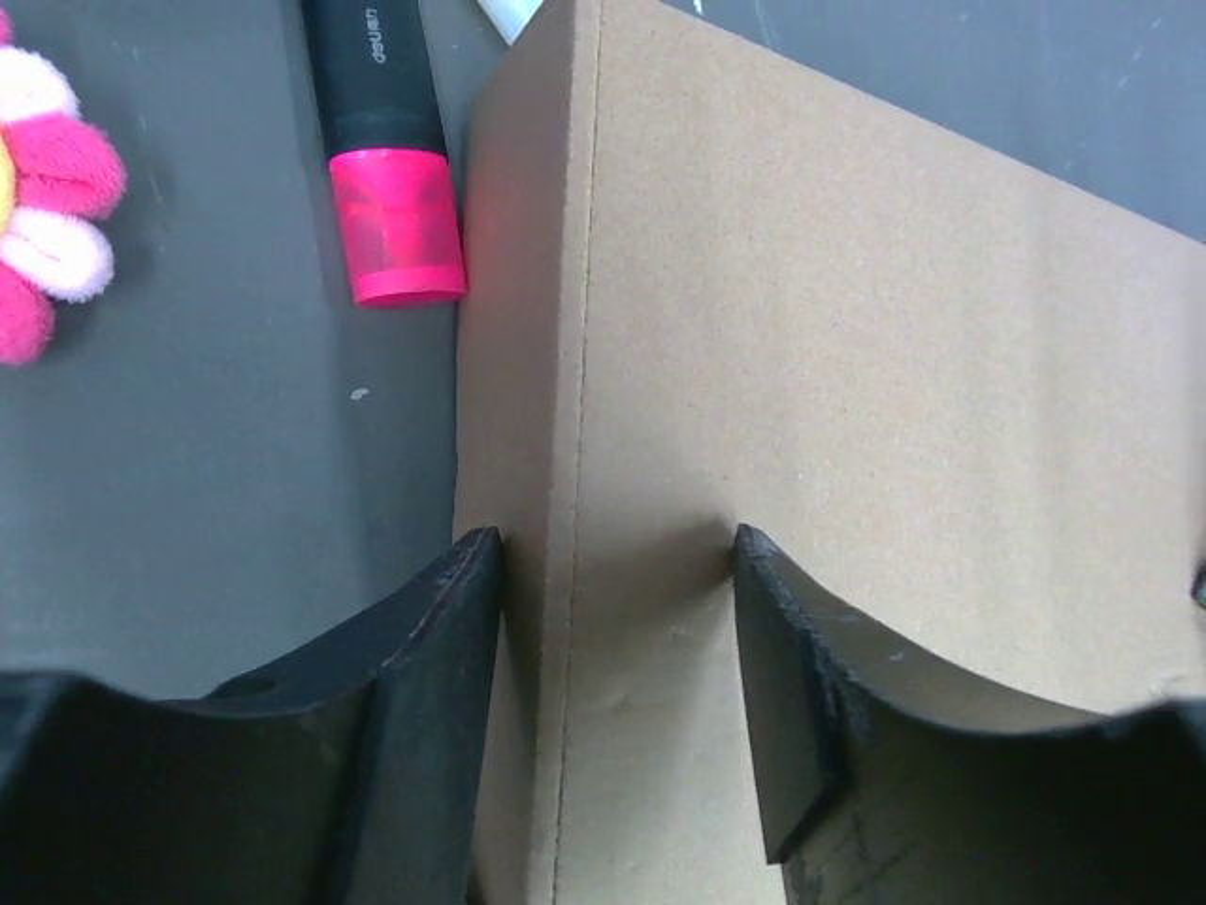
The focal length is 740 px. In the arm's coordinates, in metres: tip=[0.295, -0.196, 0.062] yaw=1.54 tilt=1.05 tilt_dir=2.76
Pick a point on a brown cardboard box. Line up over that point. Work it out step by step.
Brown cardboard box: at (767, 302)
Spot straight below the gripper: (617, 548)
Gap right in the picture: about 0.026 m
Gap up in the picture: about 0.050 m
Picture right, in the arm's axes = (cos(yaw), sin(yaw)) = (cos(1.54), sin(1.54)) = (0.031, 1.000)
Picture up, in the arm's axes = (-sin(yaw), cos(yaw)) = (-1.000, 0.031)
Move = gap right * picture right + gap up * picture up = 0.026 * (0.031, 1.000) + 0.050 * (-1.000, 0.031) = (-0.049, 0.028) m
Goal = tip + move = (0.295, -0.196) + (-0.049, 0.028) = (0.246, -0.168) m
Distance to move = sqrt((-0.049)^2 + 0.028^2) = 0.056 m
Lined up before moving (within 0.02 m)? 0.056 >= 0.02, so no
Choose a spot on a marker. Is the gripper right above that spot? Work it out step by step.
Marker: at (374, 89)
Spot straight below the gripper: (617, 548)
Gap right in the picture: about -0.044 m
Gap up in the picture: about 0.101 m
Picture right, in the arm's axes = (cos(yaw), sin(yaw)) = (cos(1.54), sin(1.54)) = (0.031, 1.000)
Picture up, in the arm's axes = (-sin(yaw), cos(yaw)) = (-1.000, 0.031)
Move = gap right * picture right + gap up * picture up = -0.044 * (0.031, 1.000) + 0.101 * (-1.000, 0.031) = (-0.102, -0.041) m
Goal = tip + move = (0.295, -0.196) + (-0.102, -0.041) = (0.193, -0.237) m
Distance to move = sqrt((-0.102)^2 + (-0.041)^2) = 0.110 m
Lined up (within 0.02 m)? 0.110 >= 0.02, so no
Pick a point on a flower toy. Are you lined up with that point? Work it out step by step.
Flower toy: at (61, 168)
Spot straight below the gripper: (617, 548)
Gap right in the picture: about -0.099 m
Gap up in the picture: about 0.069 m
Picture right, in the arm's axes = (cos(yaw), sin(yaw)) = (cos(1.54), sin(1.54)) = (0.031, 1.000)
Picture up, in the arm's axes = (-sin(yaw), cos(yaw)) = (-1.000, 0.031)
Move = gap right * picture right + gap up * picture up = -0.099 * (0.031, 1.000) + 0.069 * (-1.000, 0.031) = (-0.072, -0.097) m
Goal = tip + move = (0.295, -0.196) + (-0.072, -0.097) = (0.223, -0.293) m
Distance to move = sqrt((-0.072)^2 + (-0.097)^2) = 0.121 m
Lined up (within 0.02 m)? 0.121 >= 0.02, so no
